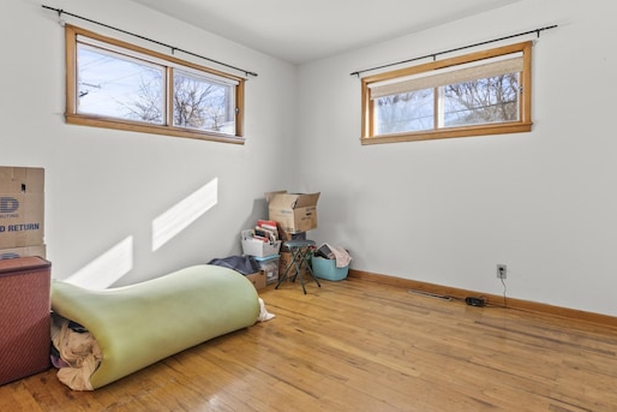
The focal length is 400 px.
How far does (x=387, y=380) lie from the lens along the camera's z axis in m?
2.28

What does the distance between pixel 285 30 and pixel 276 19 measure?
0.24 meters

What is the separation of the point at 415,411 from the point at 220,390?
1016 mm

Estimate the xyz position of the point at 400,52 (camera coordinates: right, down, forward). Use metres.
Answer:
(0.92, -1.53, 3.94)

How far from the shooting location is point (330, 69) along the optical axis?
453 centimetres

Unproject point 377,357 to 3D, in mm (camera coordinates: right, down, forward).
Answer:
(432, 937, 2540)

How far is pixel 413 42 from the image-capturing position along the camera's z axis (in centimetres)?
384

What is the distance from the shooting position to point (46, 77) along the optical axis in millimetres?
2844

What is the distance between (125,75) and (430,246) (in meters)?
3.07

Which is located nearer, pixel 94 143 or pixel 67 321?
pixel 67 321

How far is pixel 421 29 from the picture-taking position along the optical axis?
3.74 m

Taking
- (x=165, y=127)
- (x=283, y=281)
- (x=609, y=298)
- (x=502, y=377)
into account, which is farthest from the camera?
(x=283, y=281)

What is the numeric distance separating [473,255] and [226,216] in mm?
2371

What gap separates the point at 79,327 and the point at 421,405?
6.34 ft

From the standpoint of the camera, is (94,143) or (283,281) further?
(283,281)

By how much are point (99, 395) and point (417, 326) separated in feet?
6.80

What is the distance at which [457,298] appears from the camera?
360cm

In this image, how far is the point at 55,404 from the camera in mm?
2111

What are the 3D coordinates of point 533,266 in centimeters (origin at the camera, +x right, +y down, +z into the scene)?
(182, 48, 323)

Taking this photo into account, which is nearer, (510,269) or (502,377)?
(502,377)

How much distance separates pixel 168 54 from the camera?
3554 millimetres

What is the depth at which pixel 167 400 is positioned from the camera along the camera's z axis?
214cm

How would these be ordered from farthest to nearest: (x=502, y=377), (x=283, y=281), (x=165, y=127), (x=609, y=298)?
1. (x=283, y=281)
2. (x=165, y=127)
3. (x=609, y=298)
4. (x=502, y=377)
